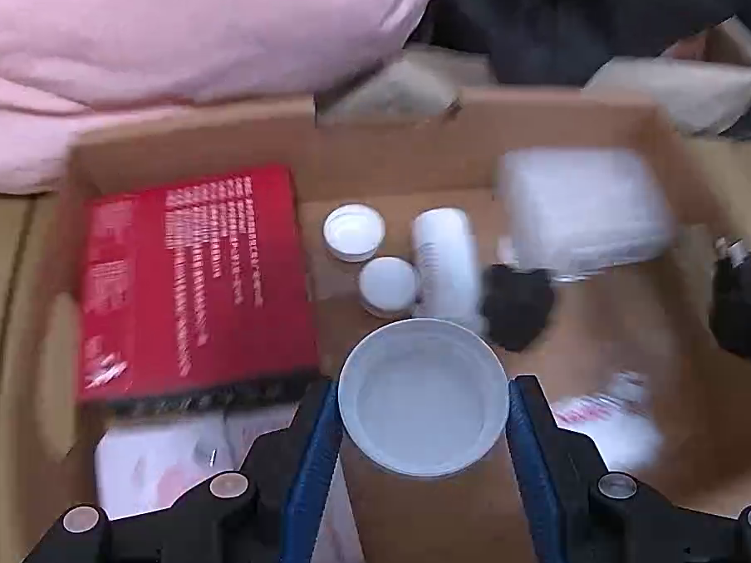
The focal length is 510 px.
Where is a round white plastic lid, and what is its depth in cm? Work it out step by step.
Position in the image: (353, 230)
Endpoints: (323, 232), (385, 232)
Size in the image = 385 - 323 = 62 px
Physical size: about 2.9 cm
Depth = focal length * physical size / size in the image = 510 * 2.9 / 62 = 23.9 cm
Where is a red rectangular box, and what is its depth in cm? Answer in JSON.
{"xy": [197, 297], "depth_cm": 18.8}
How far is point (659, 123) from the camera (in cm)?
24.4
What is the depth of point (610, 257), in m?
0.239
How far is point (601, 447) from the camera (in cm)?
21.3
